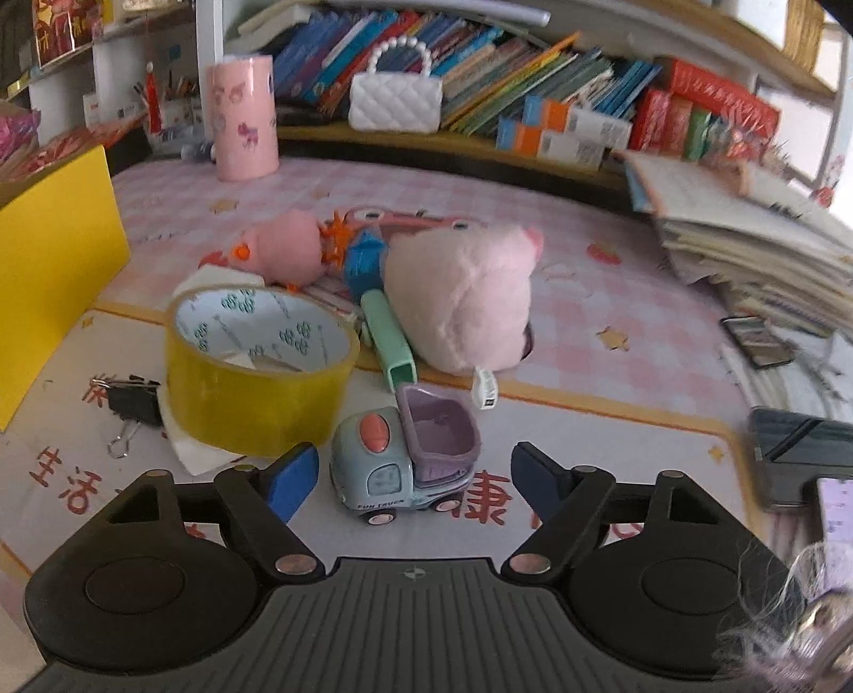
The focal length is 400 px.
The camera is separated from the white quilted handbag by 45.2 centimetres.
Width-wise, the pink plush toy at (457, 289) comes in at 7.6 centimetres.
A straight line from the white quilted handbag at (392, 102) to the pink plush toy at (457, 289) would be 41.1 centimetres long.
